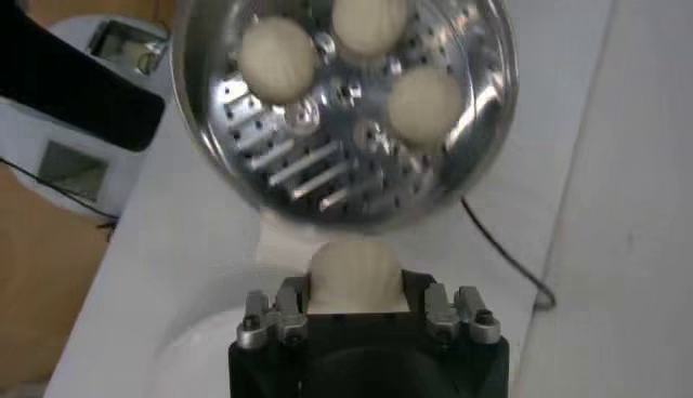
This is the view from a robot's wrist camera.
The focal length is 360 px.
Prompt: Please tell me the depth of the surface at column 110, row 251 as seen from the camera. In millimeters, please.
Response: 477 millimeters

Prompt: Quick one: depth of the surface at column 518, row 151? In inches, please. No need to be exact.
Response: 22 inches

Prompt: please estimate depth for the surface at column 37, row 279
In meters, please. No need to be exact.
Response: 1.17 meters

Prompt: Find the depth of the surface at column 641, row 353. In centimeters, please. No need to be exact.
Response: 36 centimeters

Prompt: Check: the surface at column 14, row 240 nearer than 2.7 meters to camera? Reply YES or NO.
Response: YES

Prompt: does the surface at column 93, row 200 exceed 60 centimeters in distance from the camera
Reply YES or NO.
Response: YES

